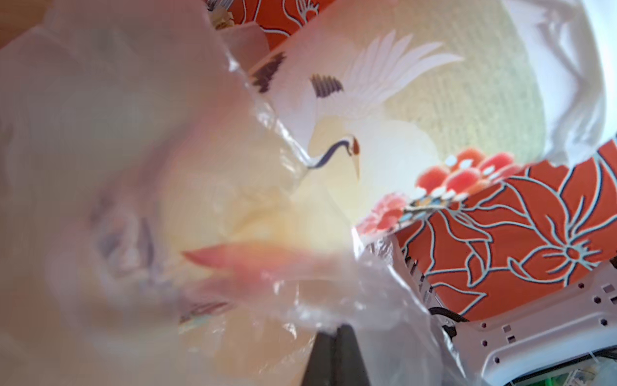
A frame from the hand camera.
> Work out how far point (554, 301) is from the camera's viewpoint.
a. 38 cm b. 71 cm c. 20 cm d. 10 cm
a
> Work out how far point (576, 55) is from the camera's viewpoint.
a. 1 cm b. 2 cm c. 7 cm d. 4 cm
c
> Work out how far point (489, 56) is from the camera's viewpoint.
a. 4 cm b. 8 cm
b
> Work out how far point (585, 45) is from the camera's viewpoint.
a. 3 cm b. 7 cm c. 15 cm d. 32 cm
b
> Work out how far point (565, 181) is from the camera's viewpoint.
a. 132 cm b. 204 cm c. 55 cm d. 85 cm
c
